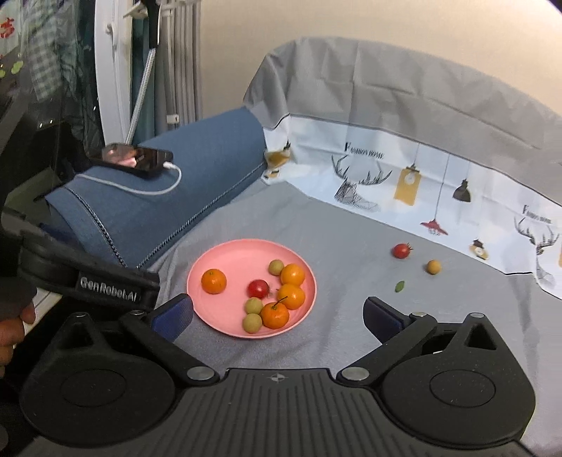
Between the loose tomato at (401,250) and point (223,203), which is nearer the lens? the loose tomato at (401,250)
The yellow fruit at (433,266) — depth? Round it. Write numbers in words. eighteen inches
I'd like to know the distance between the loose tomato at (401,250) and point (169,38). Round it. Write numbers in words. thirty-seven inches
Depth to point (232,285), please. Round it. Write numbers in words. sixteen inches
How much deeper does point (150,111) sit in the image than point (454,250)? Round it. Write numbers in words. eleven inches
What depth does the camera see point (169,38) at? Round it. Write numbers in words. twenty-five inches
